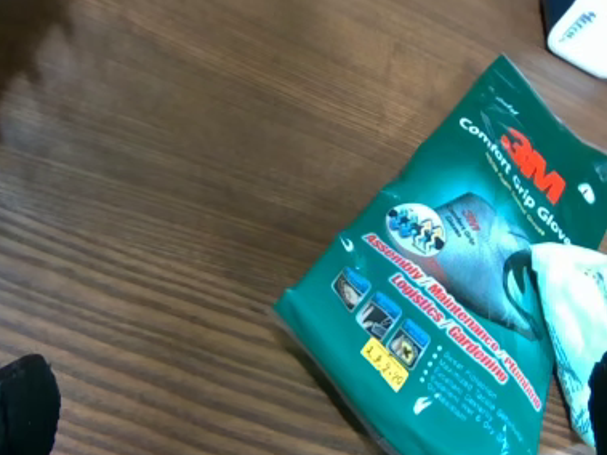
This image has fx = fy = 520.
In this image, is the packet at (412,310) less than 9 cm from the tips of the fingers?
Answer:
No
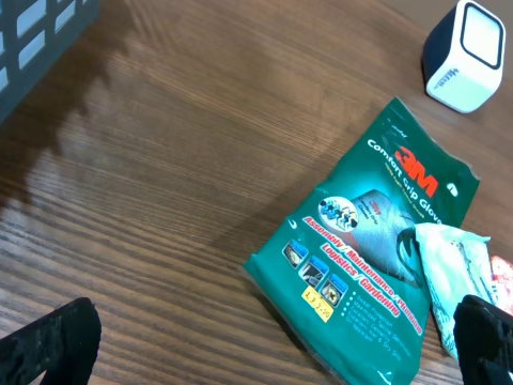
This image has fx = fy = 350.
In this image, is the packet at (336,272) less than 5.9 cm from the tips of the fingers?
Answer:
No
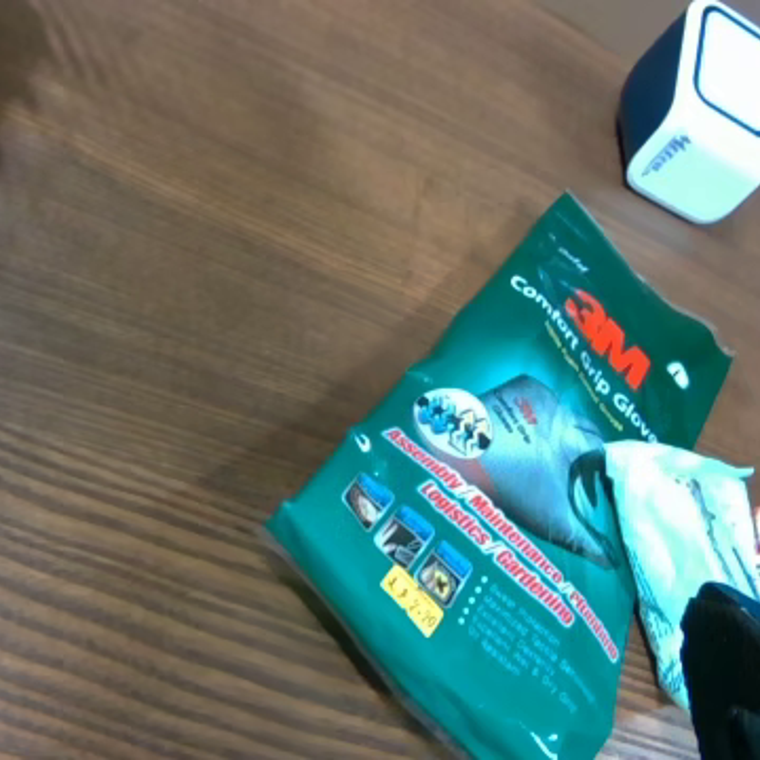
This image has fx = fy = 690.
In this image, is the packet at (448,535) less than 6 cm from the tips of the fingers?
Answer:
No
